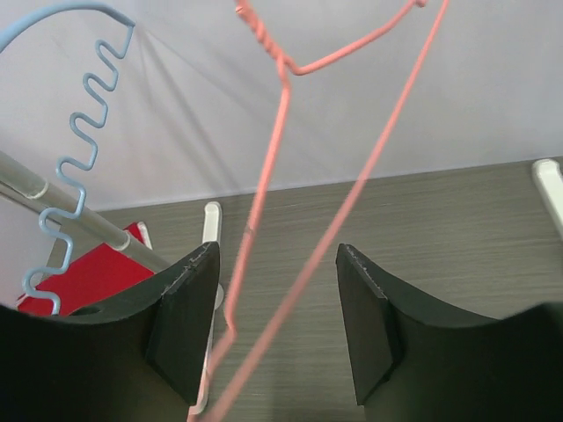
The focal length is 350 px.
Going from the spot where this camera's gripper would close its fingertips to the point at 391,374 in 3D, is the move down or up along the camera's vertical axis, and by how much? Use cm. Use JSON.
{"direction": "down", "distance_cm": 1.9}

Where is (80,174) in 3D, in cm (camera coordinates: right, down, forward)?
(-41.3, -7.4, 69.8)

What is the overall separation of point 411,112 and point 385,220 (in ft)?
0.631

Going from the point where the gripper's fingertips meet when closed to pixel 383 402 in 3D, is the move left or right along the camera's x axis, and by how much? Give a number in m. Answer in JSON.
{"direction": "right", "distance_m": 0.027}

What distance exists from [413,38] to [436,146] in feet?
0.717

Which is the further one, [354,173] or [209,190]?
[209,190]

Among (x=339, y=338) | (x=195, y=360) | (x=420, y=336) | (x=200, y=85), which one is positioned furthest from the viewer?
(x=339, y=338)

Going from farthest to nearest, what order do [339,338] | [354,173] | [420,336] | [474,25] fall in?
[354,173] > [339,338] > [474,25] > [420,336]

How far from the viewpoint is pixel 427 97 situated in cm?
47.8

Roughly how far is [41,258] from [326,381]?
2.348ft

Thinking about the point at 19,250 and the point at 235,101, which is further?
the point at 19,250

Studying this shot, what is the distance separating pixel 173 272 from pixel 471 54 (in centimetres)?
45.9

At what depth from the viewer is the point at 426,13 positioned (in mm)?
376

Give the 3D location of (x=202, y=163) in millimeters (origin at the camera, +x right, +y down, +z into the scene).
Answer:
(-150, -89, 644)

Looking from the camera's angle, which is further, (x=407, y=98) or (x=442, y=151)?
(x=442, y=151)

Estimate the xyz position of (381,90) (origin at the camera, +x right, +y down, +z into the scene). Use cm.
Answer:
(13.6, -16.6, 47.4)

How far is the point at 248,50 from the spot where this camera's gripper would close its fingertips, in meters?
0.356

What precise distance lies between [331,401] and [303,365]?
63 mm

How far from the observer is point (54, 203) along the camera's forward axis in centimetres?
31.8

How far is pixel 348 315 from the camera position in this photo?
12.5 centimetres

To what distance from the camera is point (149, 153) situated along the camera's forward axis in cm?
62.4

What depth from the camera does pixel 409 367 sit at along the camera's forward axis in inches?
2.60

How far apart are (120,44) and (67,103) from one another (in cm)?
16.4

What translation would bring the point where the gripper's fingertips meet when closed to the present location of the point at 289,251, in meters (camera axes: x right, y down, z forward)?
(0.016, 0.058, 0.483)

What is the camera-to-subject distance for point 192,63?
0.448 m

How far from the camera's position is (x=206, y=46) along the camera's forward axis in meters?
0.425

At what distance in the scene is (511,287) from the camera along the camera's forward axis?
50.7cm
